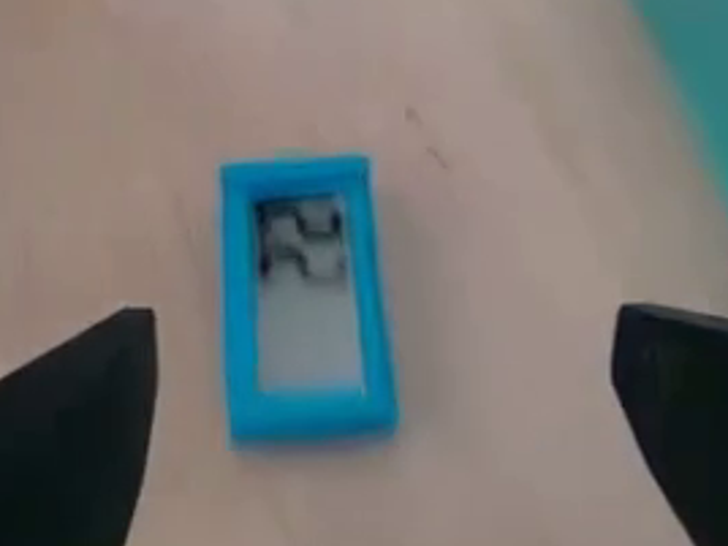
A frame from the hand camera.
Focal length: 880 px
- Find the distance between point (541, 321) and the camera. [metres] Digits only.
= 0.204
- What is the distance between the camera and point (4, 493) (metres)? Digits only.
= 0.067
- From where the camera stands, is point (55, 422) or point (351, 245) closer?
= point (55, 422)
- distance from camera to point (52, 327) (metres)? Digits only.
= 0.204
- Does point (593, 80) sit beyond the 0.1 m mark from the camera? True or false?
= True
